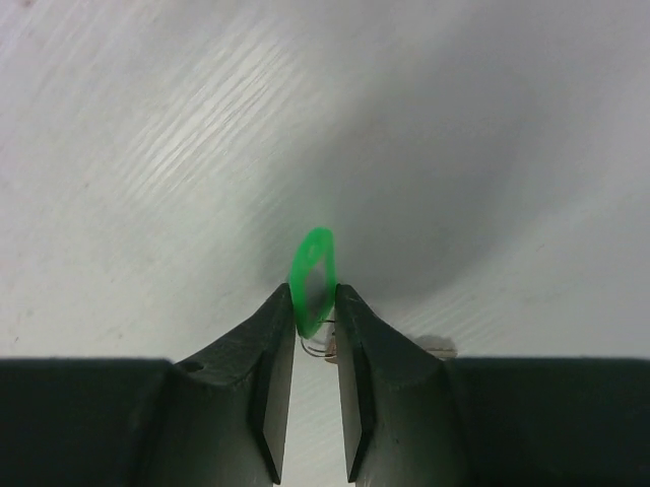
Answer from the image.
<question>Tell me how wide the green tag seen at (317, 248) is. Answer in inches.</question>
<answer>0.7 in.</answer>
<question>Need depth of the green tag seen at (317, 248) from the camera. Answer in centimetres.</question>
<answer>13.9 cm.</answer>
